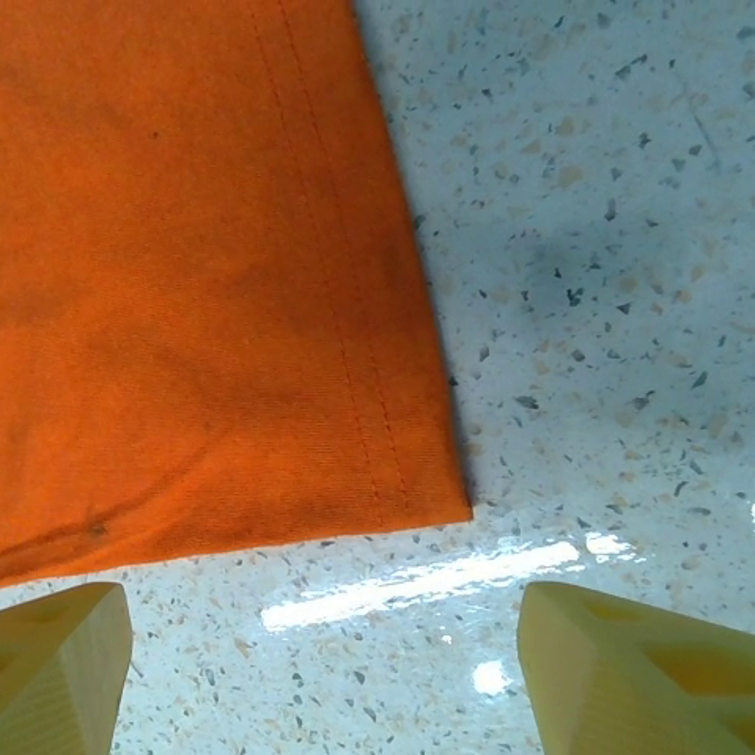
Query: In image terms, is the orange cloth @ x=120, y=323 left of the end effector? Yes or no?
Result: Yes
